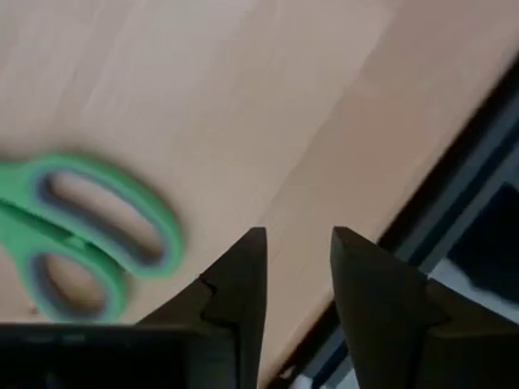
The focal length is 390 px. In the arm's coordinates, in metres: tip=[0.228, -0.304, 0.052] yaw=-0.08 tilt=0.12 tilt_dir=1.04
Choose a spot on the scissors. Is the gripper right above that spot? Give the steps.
Scissors: pixel (43, 226)
Spot straight below the gripper: (267, 184)
Error right in the picture ≈ -0.102 m
Error up in the picture ≈ -0.019 m
Picture right, in the arm's axes = (cos(yaw), sin(yaw)) = (cos(-0.08), sin(-0.08)) = (0.997, -0.080)
Picture up, in the arm's axes = (-sin(yaw), cos(yaw)) = (0.080, 0.997)
Move = error right * picture right + error up * picture up = -0.102 * (0.997, -0.080) + (-0.019) * (0.080, 0.997) = (-0.103, -0.011) m
Goal = tip + move = (0.228, -0.304) + (-0.103, -0.011) = (0.125, -0.315) m
Distance to move = sqrt((-0.103)^2 + (-0.011)^2) = 0.104 m
Lined up (within 0.02 m)? 0.104 >= 0.02, so no
